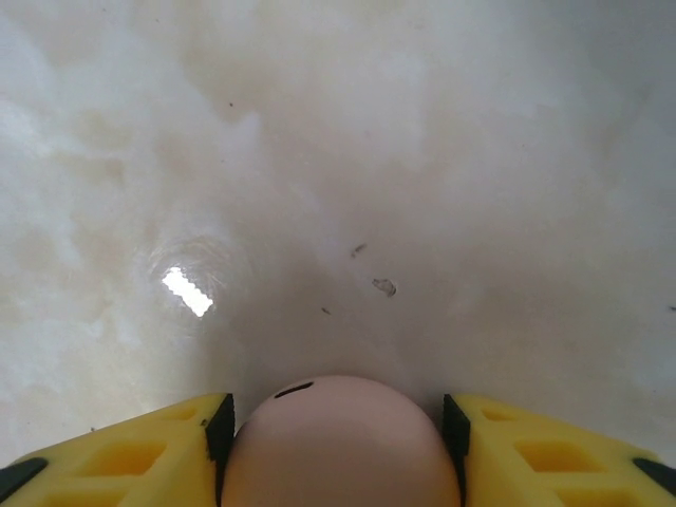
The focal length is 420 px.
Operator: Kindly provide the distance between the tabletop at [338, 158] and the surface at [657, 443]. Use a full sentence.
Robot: Taking depth into account, the tabletop at [338, 158] and the surface at [657, 443] are 9.3 cm apart.
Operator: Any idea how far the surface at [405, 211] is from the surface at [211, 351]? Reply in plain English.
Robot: Straight-line distance, the surface at [405, 211] to the surface at [211, 351]: 5.3 cm.
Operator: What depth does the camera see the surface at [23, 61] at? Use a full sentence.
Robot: Measured from the camera, the surface at [23, 61] is 8.6 cm away.
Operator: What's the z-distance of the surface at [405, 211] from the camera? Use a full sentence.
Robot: The image puts the surface at [405, 211] at a depth of 8.6 cm.
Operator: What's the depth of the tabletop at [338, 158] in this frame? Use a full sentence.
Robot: The camera sees the tabletop at [338, 158] at a depth of 8.5 cm.
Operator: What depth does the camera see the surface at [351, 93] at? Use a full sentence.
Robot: The image puts the surface at [351, 93] at a depth of 8.2 cm.
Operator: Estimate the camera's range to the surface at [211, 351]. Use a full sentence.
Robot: Looking through the camera, the surface at [211, 351] is about 9.4 cm away.
